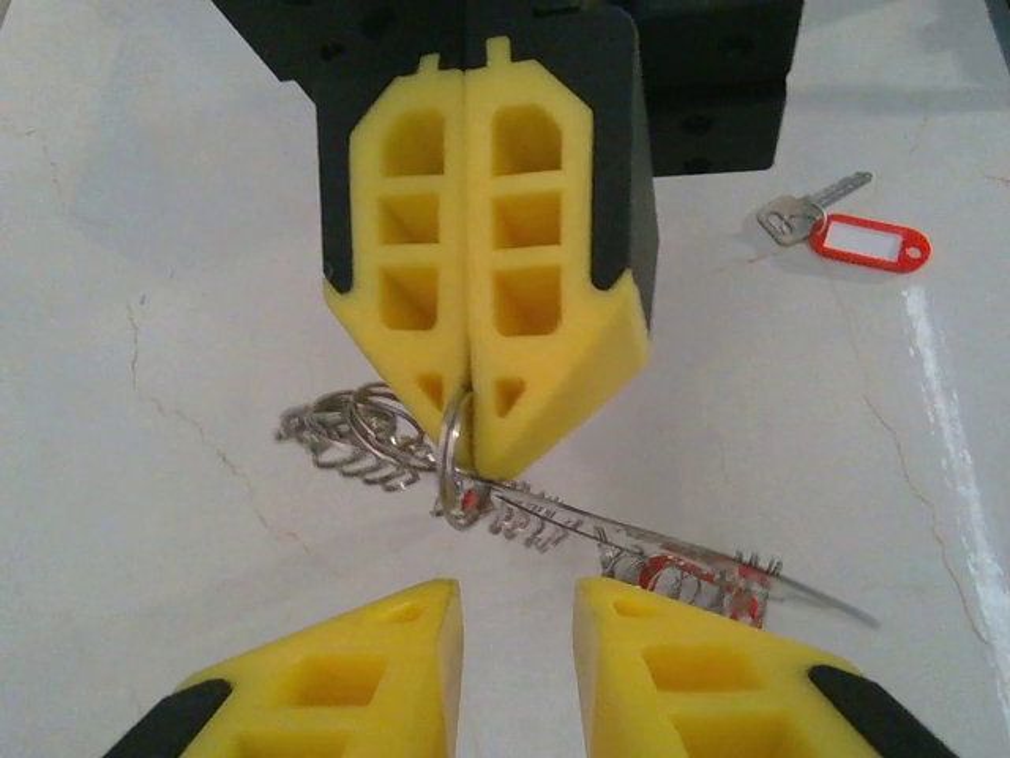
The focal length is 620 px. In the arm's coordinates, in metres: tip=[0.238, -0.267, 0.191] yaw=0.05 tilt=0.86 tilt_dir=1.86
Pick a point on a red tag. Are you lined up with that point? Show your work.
Red tag: at (867, 243)
Spot straight below the gripper: (636, 617)
Error right in the image ≈ 0.116 m
Error up in the image ≈ 0.153 m
Image right, in the arm's axes = (cos(yaw), sin(yaw)) = (cos(0.05), sin(0.05)) = (0.999, 0.050)
Image up, in the arm's axes = (-sin(yaw), cos(yaw)) = (-0.050, 0.999)
Move = error right × image right + error up × image up = 0.116 × (0.999, 0.050) + 0.153 × (-0.050, 0.999) = (0.108, 0.159) m
New position = tip + move = (0.238, -0.267) + (0.108, 0.159) = (0.346, -0.108) m
Length of the move = √(0.108² + 0.159²) = 0.192 m
Lined up (within 0.02 m)? 0.192 ≥ 0.02, so no
